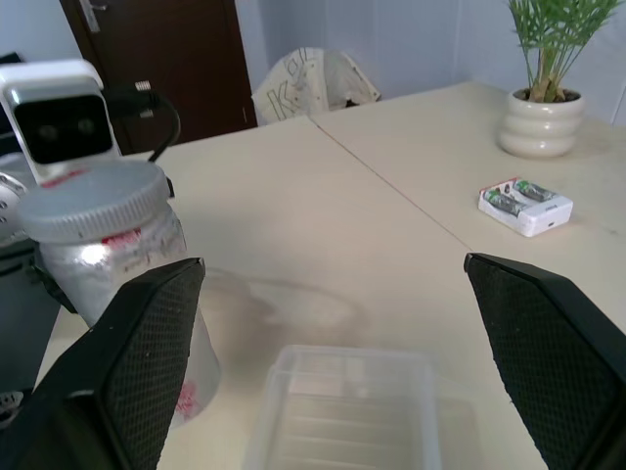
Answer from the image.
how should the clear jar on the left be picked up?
grip it gently around its sides
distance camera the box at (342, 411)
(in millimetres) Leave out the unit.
259
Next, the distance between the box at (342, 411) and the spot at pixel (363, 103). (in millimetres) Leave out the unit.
1136
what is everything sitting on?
a pale, cream-coloured tabletop
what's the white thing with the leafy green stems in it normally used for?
it's a pot for growing a plant in.
